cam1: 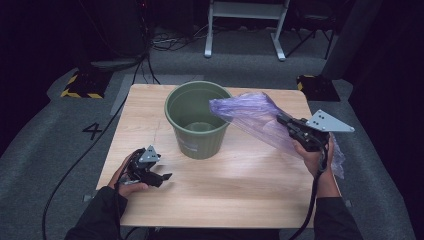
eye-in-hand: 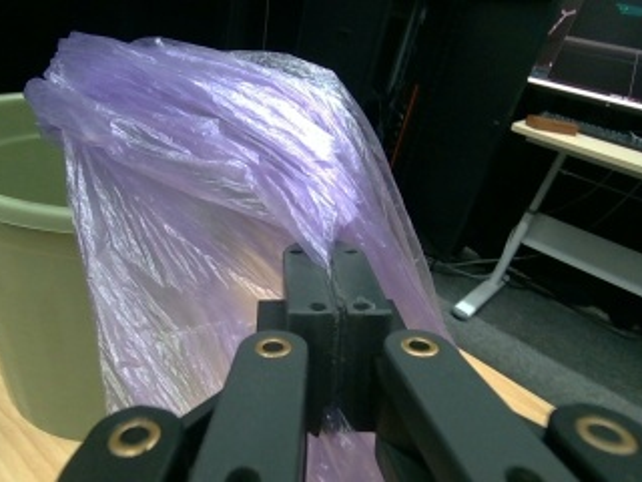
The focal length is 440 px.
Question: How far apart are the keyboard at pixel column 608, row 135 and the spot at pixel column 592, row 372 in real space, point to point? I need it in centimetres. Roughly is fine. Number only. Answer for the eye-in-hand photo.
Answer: 82

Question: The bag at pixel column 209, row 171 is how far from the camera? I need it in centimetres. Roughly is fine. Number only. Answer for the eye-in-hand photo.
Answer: 11

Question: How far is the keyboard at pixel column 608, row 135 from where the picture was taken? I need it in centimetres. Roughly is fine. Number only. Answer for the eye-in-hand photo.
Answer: 151

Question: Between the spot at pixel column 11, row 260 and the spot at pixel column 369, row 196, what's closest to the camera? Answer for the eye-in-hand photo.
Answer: spot at pixel column 369, row 196

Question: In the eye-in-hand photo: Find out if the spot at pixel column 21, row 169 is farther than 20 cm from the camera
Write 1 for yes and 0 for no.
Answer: 1

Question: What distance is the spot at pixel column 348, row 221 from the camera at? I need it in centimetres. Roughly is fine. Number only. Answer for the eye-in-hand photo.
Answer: 11

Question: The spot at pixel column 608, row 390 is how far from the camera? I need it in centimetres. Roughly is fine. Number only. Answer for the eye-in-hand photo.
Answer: 156

